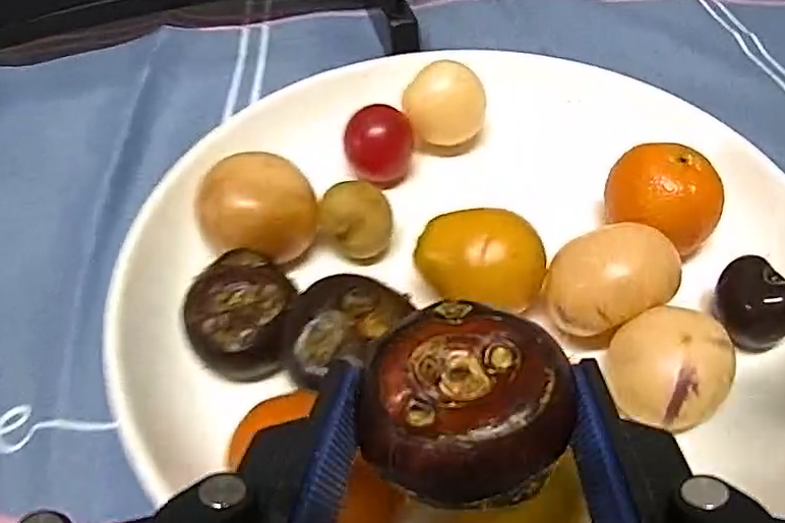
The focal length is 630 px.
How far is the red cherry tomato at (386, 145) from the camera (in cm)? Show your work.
Real size ~ 2.9 cm
Opposite edges: (343, 137), (412, 151)
Size in pixels = sqrt((412 - 343)**2 + (151 - 137)**2) = 70 px
Depth = focal length * real size / size in pixels = 630 * 2.9 / 70 = 26.1 cm
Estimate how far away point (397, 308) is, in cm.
18.3
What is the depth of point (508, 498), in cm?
10.9
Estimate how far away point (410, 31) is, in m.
0.34
